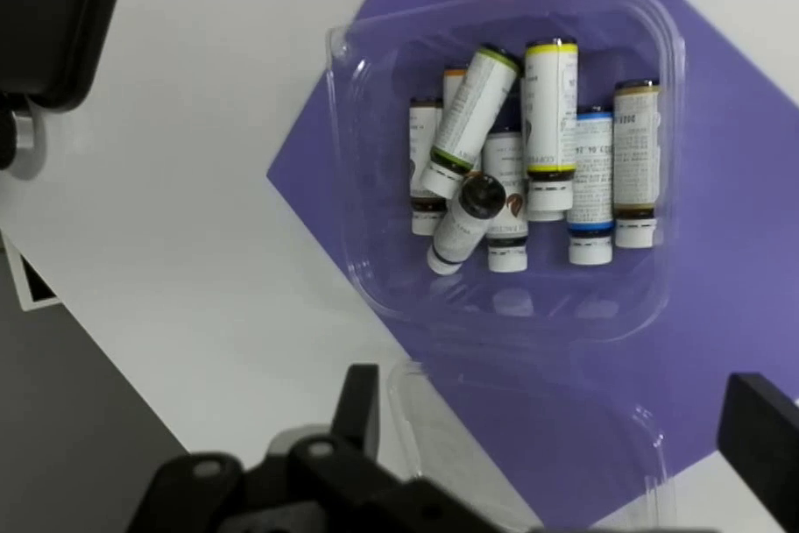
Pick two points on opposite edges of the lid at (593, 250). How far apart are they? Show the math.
Real size ≈ 2.2 cm
Endpoints: (569, 250), (611, 250)
Size in the image = 611 − 569 = 42 px
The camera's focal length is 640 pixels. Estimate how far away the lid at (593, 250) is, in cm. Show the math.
Distance = focal length × real size / size in the image = 640 × 2.2 / 42 = 33.5 cm
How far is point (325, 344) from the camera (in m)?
0.483
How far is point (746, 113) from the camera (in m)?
0.294
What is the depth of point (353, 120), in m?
0.417
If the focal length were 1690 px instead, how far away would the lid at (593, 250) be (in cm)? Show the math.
Distance = focal length × real size / size in the image = 1690 × 2.2 / 42 = 88.5 cm
